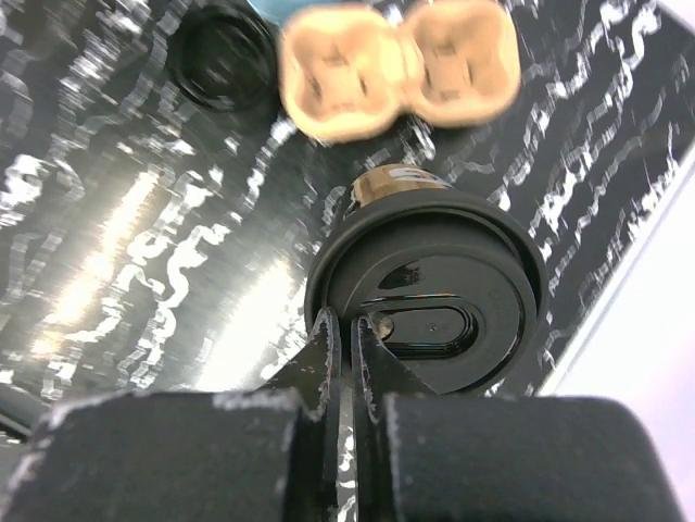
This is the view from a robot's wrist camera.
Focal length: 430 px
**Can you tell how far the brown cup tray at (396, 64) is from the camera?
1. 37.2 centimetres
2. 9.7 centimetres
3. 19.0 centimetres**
1

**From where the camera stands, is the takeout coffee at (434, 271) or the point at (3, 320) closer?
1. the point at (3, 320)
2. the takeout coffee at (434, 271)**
2

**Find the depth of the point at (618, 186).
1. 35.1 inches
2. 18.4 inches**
2

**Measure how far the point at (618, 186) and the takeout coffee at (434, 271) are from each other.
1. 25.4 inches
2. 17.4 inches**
2

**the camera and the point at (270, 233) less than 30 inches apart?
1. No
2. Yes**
2

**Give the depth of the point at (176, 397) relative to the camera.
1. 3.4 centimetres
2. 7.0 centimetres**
1

